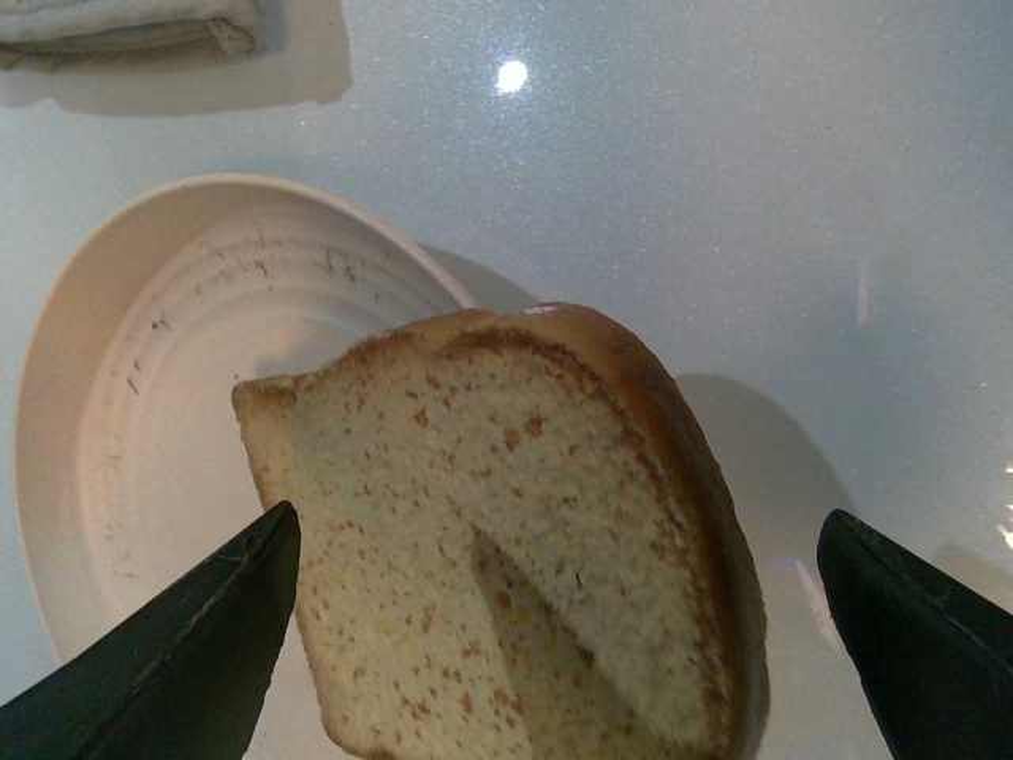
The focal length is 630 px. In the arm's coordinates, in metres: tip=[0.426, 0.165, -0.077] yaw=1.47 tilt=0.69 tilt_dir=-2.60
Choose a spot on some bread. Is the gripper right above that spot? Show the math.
Bread: pixel (529, 577)
Where the gripper would land: (576, 518)
Gap right in the image: about -0.013 m
Gap up in the image: about -0.014 m
Image right, in the arm's axes = (cos(yaw), sin(yaw)) = (cos(1.47), sin(1.47)) = (0.101, 0.995)
Image up, in the arm's axes = (-sin(yaw), cos(yaw)) = (-0.995, 0.101)
Move = gap right * image right + gap up * image up = -0.013 * (0.101, 0.995) + (-0.014) * (-0.995, 0.101) = (0.013, -0.014) m
New position = tip + move = (0.426, 0.165) + (0.013, -0.014) = (0.439, 0.151) m
Distance to move = sqrt(0.013^2 + (-0.014)^2) = 0.019 m
Lined up (within 0.02 m)? 0.019 < 0.02, so yes
